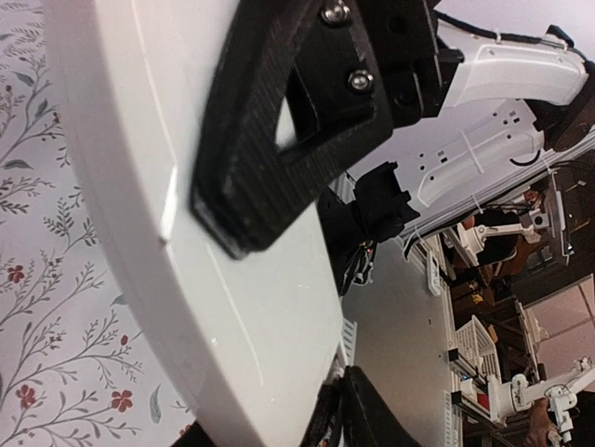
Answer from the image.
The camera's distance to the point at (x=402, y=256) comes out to 68 cm.
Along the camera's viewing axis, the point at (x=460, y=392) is 56 cm out.
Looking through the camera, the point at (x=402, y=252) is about 69 cm away.
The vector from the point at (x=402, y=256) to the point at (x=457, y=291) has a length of 227 cm.
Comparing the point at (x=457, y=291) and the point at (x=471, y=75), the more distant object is the point at (x=457, y=291).
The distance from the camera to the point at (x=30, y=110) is 22 cm.
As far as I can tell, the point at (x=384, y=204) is 39 cm from the camera.
